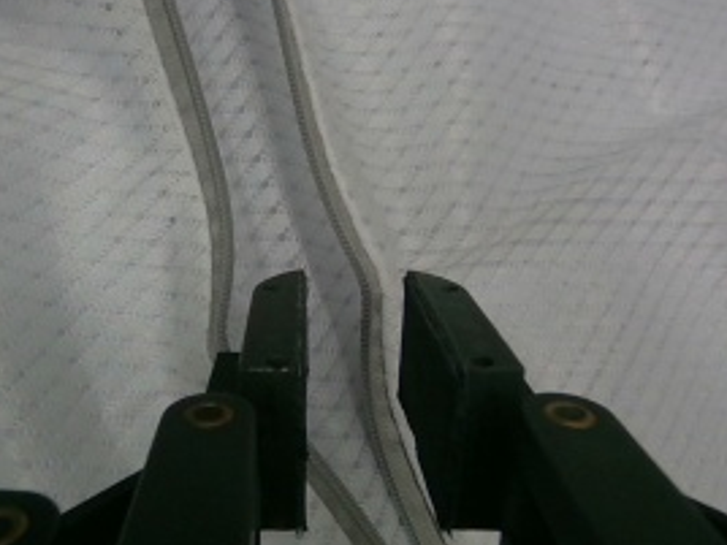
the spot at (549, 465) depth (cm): 6.4
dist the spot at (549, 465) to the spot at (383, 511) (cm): 7.9
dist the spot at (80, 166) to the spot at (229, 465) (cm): 9.7
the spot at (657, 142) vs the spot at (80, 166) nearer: spot at (80, 166)
